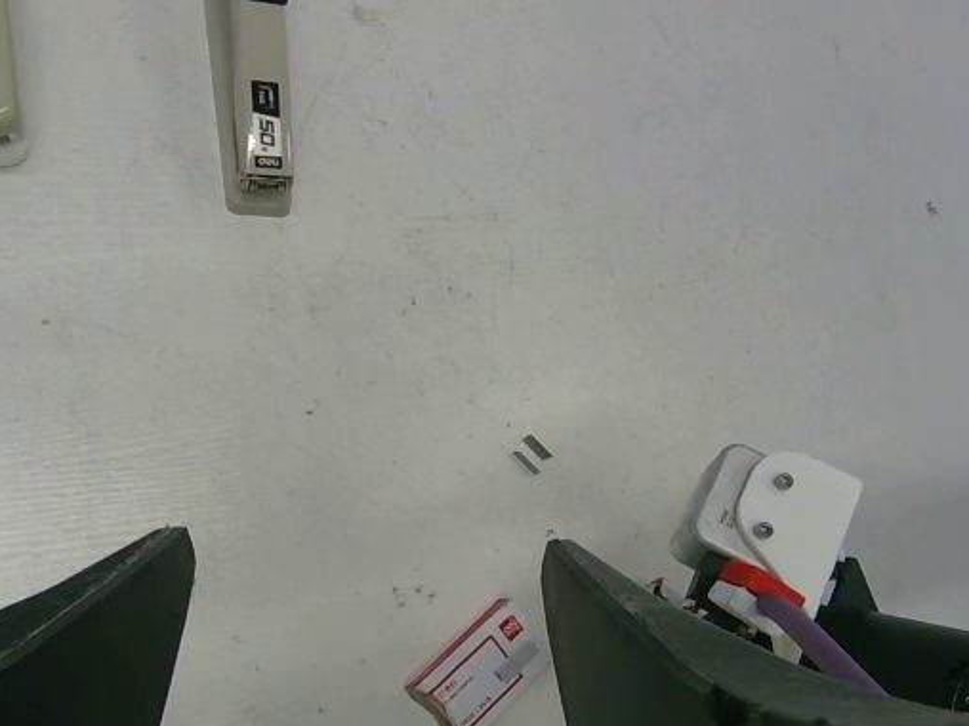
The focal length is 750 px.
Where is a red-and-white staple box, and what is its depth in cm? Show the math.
Location: (477, 671)
Edge pixels: (435, 717), (527, 631)
Size in the image = √((527 − 435)² + (717 − 631)²) = 126 px
Real size ≈ 6.1 cm
Distance from the camera = focal length × real size / size in the image = 750 × 6.1 / 126 = 36.3 cm
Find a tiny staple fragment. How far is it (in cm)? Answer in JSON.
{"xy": [531, 454], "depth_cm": 40.3}
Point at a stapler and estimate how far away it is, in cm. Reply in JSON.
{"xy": [260, 117], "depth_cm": 34.5}
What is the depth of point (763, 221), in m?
0.498
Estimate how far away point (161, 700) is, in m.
0.133
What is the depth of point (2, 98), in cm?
30.6
